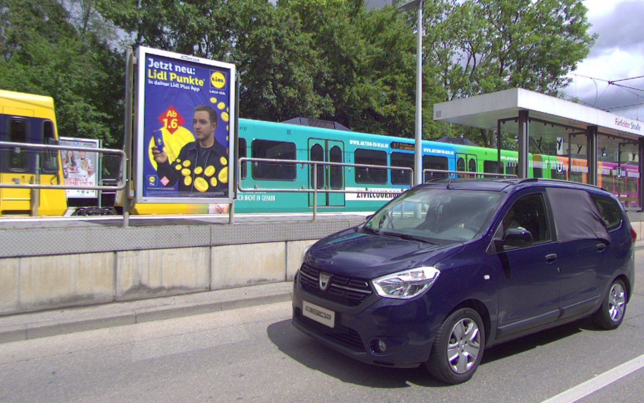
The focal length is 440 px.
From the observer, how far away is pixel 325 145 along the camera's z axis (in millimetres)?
13859

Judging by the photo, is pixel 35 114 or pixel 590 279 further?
pixel 35 114

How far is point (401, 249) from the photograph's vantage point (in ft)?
13.8

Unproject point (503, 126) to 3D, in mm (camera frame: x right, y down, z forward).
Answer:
(5376, -2147, 13427)

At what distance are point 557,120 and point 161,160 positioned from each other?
10897mm

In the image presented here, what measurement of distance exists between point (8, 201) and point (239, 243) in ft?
20.1

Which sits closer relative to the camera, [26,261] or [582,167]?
[26,261]

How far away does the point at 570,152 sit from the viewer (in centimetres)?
6636

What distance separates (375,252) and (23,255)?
3.68 metres

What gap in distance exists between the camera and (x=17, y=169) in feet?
29.2

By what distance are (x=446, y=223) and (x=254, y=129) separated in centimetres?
789

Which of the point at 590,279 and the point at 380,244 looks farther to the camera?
the point at 590,279

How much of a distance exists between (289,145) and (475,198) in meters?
11.3

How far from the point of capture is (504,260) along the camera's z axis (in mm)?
4011

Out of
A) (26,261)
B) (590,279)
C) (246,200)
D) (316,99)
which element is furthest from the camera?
(316,99)

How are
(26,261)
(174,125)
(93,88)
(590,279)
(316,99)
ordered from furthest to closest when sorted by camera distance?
(316,99), (93,88), (174,125), (590,279), (26,261)

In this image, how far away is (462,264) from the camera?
390 centimetres

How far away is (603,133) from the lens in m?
13.4

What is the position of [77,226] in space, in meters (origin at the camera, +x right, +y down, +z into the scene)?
(-2.81, 0.27, 4.89)

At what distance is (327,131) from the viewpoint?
1405cm

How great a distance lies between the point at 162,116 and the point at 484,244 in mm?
4003

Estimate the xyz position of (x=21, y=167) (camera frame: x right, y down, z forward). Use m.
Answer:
(-6.39, -0.68, 8.94)

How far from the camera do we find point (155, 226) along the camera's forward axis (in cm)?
535
